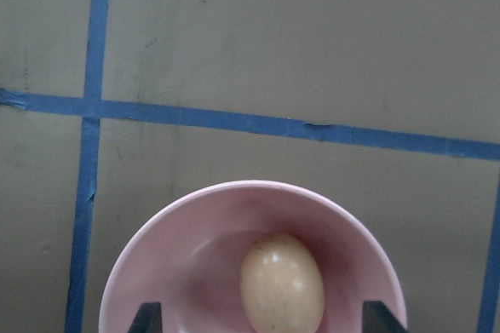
Input: Fingertips to the egg, what's the distance?
Output: 1.3 inches.
